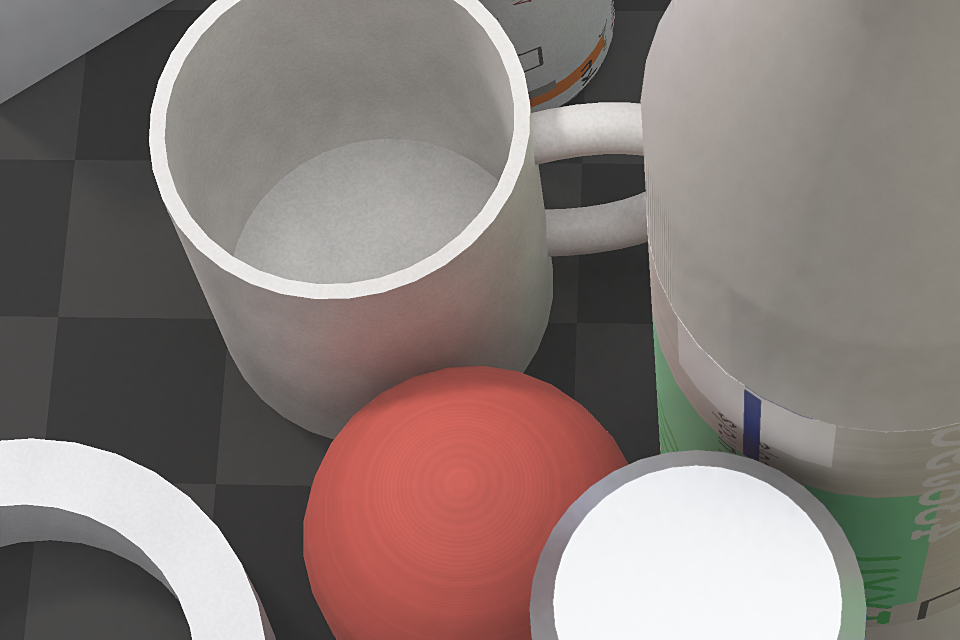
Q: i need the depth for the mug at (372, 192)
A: About 62.1 cm.
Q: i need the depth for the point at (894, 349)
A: About 40.6 cm.
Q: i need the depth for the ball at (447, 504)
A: About 52.7 cm.
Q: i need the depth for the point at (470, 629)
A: About 52.9 cm.
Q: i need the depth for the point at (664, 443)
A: About 52.8 cm.
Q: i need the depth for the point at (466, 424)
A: About 53.5 cm.
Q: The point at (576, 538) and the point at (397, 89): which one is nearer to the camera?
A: The point at (576, 538) is closest.
